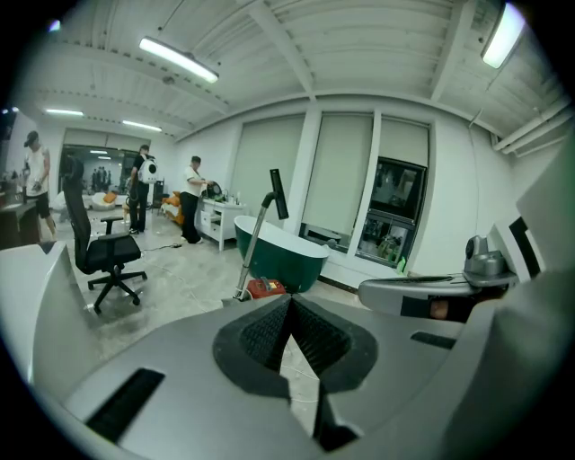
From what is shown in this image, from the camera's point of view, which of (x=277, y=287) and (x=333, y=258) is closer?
(x=277, y=287)

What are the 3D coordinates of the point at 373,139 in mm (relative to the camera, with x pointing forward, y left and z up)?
(1386, -1066, 1121)

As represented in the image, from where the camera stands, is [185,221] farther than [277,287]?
Yes

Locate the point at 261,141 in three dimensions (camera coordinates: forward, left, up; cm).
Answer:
(232.7, 52.7, 165.8)

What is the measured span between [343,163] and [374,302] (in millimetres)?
2033

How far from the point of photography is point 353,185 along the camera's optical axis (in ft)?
5.637

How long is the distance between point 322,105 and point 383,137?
3.389ft

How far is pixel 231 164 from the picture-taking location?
259.4cm

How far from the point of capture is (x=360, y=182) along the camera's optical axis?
1.672m

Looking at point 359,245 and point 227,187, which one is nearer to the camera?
point 359,245

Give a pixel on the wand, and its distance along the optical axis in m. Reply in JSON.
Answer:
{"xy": [254, 240], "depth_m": 0.671}

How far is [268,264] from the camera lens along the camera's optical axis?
4.823 ft

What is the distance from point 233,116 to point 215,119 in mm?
510

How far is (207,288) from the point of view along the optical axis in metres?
1.202

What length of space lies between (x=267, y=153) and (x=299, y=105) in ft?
3.270

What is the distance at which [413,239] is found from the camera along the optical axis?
143.2 centimetres

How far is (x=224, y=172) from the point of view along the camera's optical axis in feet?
8.507

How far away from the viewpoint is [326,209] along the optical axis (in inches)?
75.99
